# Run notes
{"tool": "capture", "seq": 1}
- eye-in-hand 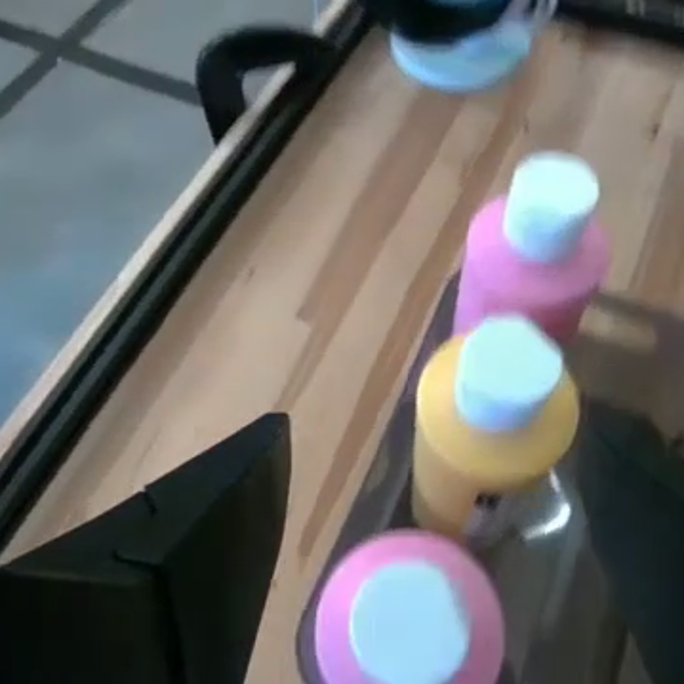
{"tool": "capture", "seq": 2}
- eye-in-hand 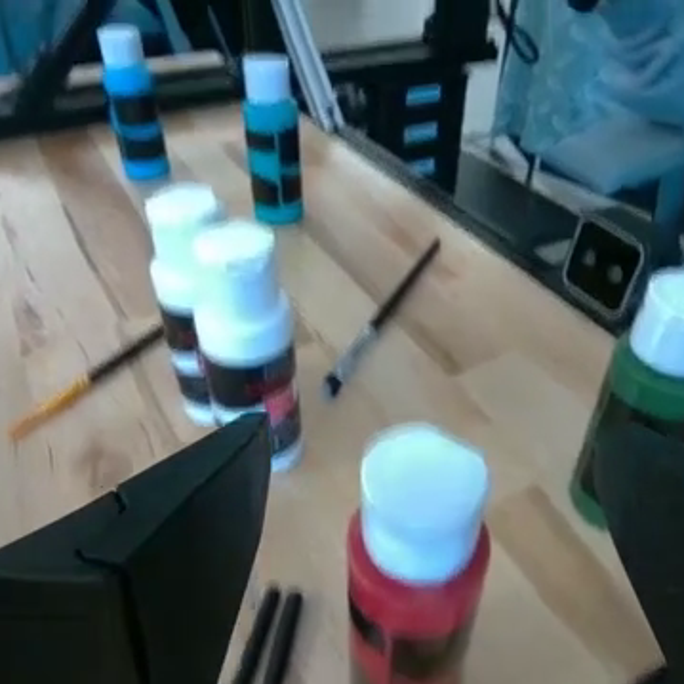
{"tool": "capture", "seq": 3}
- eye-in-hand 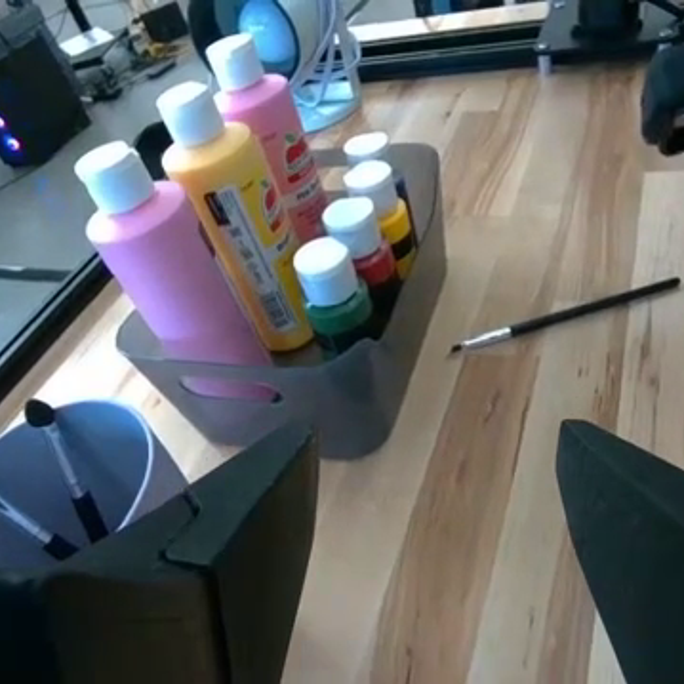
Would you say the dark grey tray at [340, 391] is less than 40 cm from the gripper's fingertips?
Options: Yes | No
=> Yes
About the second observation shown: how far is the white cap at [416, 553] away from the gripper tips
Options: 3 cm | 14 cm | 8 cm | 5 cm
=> 3 cm
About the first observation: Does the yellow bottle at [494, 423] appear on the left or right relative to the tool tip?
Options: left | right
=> right
